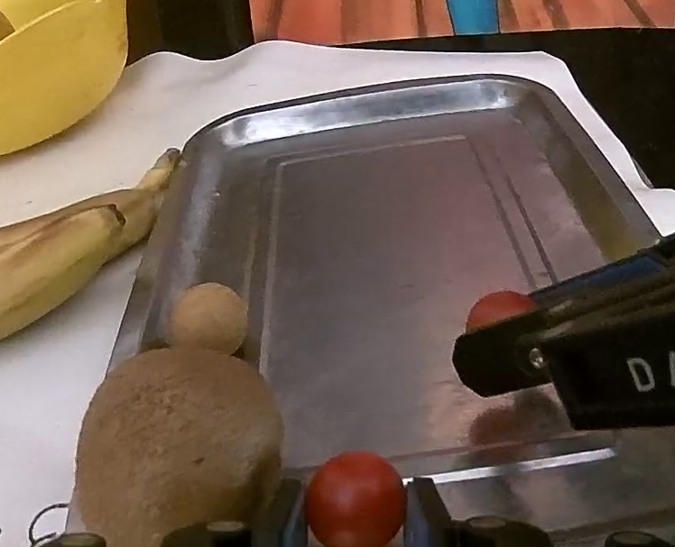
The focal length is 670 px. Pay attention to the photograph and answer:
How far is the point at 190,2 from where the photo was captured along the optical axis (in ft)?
2.38

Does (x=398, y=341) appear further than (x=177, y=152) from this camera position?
No

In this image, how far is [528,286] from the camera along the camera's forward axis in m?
0.25

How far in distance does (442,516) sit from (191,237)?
0.704ft

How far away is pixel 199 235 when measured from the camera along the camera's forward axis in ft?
0.99

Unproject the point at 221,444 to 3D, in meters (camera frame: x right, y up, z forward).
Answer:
(-0.029, -0.042, 0.158)

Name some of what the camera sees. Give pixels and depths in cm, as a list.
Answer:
- small red tomato (355, 502): 13.5 cm
- steel tray (405, 133): 36.2 cm

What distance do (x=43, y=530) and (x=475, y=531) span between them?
0.478 feet

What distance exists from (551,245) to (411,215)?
0.07 meters

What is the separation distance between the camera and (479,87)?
37.5 cm

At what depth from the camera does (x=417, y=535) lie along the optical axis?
0.374 feet

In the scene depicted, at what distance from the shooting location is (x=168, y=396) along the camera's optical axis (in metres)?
0.16

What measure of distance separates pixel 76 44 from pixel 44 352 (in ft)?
0.70

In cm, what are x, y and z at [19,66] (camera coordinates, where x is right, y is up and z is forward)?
(-18.6, 12.5, 34.8)

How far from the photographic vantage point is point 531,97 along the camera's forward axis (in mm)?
357

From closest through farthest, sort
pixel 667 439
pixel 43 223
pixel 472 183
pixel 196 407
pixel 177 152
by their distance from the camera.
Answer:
pixel 196 407
pixel 667 439
pixel 43 223
pixel 472 183
pixel 177 152

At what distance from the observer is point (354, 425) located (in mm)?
206

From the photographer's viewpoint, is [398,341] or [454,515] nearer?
[454,515]
